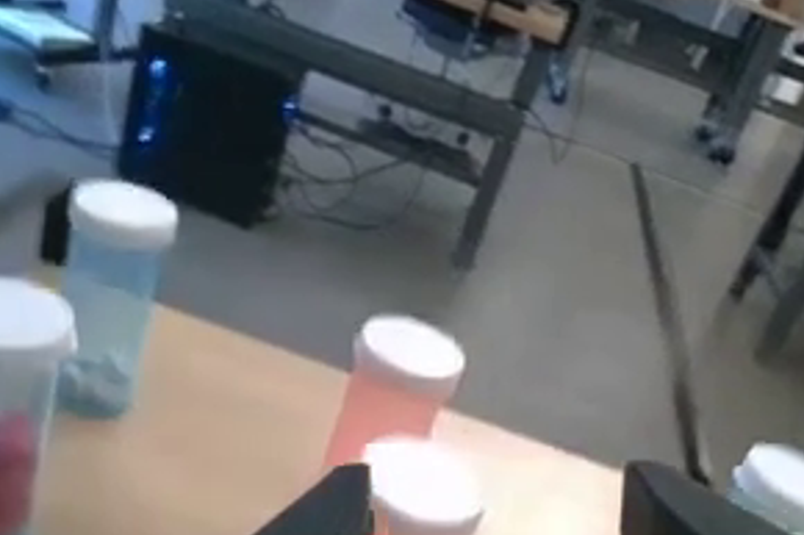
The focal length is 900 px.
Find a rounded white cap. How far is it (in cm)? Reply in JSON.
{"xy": [123, 214], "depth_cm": 23.0}
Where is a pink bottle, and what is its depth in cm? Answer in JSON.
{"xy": [406, 370], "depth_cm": 21.0}
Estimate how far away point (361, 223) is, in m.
3.19
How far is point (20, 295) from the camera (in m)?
0.18
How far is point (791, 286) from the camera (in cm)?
325.2
